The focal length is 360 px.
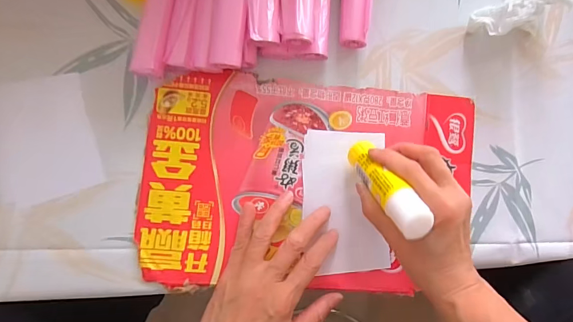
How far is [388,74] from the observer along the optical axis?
367mm

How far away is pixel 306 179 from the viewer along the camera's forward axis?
14.45 inches

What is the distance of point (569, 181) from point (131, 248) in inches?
17.71

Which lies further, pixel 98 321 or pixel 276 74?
pixel 98 321

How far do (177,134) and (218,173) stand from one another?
0.177 ft

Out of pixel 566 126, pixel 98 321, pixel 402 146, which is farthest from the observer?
pixel 98 321

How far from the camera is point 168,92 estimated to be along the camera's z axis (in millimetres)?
368

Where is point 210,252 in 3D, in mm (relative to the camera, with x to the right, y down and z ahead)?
(-69, 85, 367)

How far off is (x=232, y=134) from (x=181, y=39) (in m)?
0.100

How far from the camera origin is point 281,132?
36.7 centimetres

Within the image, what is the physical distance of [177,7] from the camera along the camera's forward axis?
350mm

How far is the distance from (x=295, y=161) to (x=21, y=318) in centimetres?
29.5

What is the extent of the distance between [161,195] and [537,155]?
0.388 m

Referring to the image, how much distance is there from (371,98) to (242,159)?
143 millimetres

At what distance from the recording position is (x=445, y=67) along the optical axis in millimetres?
366

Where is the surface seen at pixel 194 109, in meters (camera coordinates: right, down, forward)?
(-0.086, -0.051, 0.368)

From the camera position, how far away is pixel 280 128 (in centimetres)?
36.7

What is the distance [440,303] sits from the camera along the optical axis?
280 millimetres

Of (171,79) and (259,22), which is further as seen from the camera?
(171,79)

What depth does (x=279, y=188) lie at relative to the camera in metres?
0.367

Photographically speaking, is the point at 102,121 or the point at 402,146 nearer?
the point at 402,146

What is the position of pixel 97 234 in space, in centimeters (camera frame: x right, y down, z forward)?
(-16.9, 6.5, 37.0)

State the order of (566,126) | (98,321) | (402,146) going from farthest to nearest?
(98,321) → (566,126) → (402,146)
